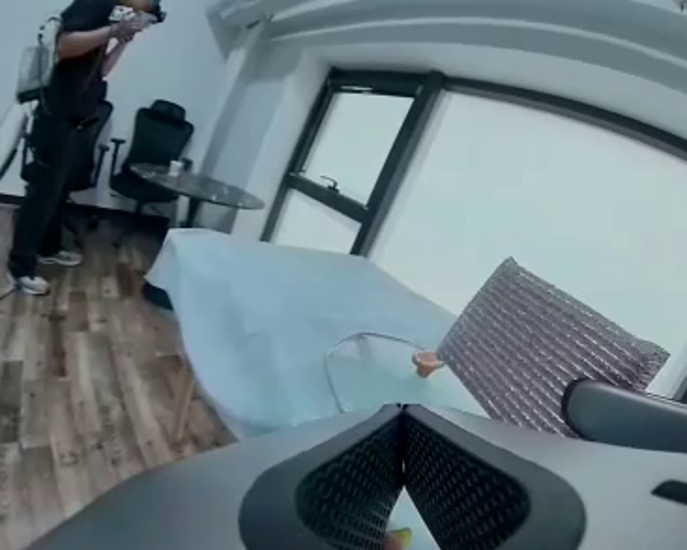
| nearest to cam (the scrubber at pixel (555, 345)|the spot at pixel (270, 341)) | The scrubber at pixel (555, 345). |
| lens-to-spot at pixel (276, 363) distance | 15.6 inches. |
| the lid at pixel (365, 361) distance from lens | 18.7 inches. |
| the spot at pixel (571, 98) depth (from camera) | 33.5 inches. |
| the spot at pixel (433, 440) z distance from camera | 3.1 inches. |
| the spot at pixel (204, 169) distance from viewpoint | 93.0 inches. |
| the spot at pixel (373, 253) depth (from camera) | 64.0 inches. |
| distance between the spot at pixel (433, 440) and the spot at pixel (270, 341) | 14.9 inches. |
